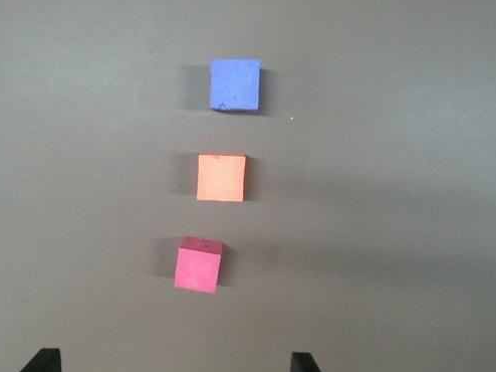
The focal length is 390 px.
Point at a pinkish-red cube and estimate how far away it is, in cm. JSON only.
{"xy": [199, 254], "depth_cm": 55.4}
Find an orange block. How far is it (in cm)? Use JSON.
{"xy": [221, 171], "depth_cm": 50.8}
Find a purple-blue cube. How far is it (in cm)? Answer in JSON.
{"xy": [234, 76], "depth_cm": 48.0}
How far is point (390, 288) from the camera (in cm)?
59.1
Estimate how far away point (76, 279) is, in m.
0.63
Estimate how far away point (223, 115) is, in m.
0.55
